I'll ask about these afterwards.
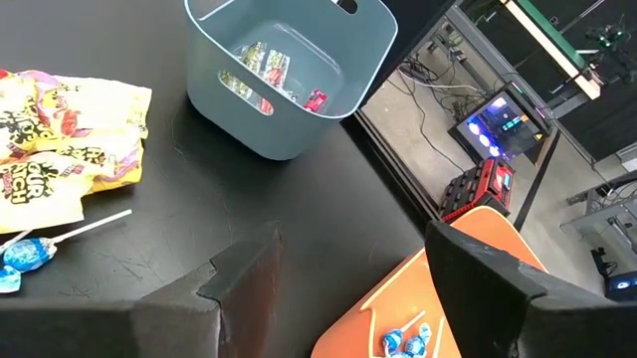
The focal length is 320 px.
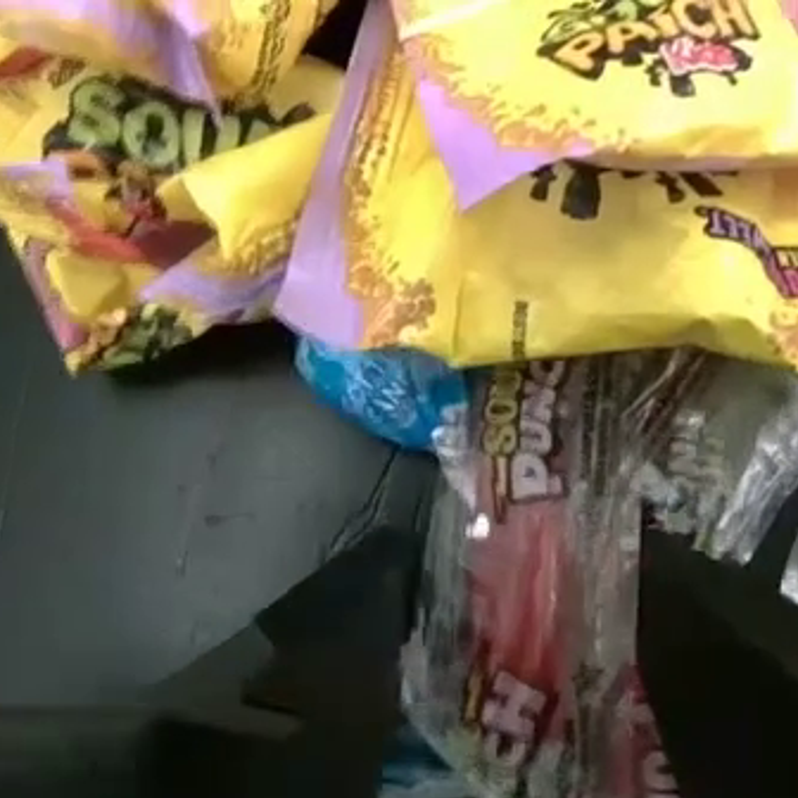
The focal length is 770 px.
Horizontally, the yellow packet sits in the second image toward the right.
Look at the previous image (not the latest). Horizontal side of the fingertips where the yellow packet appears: left
